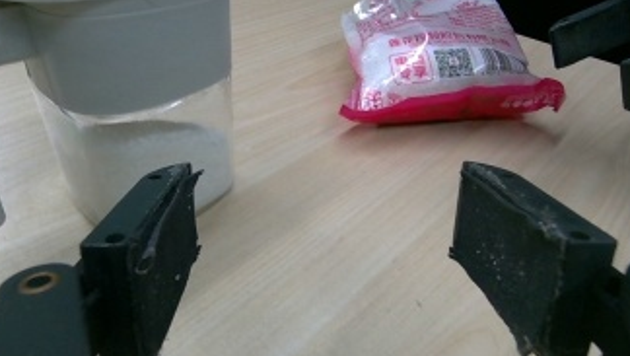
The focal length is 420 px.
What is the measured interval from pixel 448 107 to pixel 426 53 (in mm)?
37

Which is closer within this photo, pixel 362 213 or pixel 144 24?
pixel 144 24

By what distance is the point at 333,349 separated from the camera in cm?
15.9

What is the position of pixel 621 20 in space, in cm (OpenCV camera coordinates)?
(16.0, -8.2, 22.4)

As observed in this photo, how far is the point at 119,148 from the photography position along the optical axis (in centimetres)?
15.7

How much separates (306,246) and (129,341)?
13.0 centimetres

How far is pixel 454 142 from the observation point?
0.279 metres

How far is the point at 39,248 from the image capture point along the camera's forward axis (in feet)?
0.582

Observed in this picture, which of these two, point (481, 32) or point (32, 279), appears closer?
point (32, 279)

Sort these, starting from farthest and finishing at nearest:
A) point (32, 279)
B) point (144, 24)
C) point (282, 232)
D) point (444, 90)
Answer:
1. point (444, 90)
2. point (282, 232)
3. point (144, 24)
4. point (32, 279)

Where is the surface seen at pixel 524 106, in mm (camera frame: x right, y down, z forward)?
(134, -47, 276)

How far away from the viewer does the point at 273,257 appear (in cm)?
18.9

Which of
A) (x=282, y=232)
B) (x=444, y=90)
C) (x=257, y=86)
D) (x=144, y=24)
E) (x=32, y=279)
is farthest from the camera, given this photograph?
(x=257, y=86)

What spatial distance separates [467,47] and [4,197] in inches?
10.87

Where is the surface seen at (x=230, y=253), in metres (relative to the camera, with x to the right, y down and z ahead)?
(-0.038, 0.034, 0.188)

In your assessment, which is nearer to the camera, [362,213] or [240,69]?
[362,213]

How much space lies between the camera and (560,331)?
71 millimetres

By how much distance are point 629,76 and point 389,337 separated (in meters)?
0.141

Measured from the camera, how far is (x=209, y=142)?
7.17 inches

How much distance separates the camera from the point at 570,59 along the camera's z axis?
23.0 cm

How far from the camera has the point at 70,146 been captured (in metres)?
0.163

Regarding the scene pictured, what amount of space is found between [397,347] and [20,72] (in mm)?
310

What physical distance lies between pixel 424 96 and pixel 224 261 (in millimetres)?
160
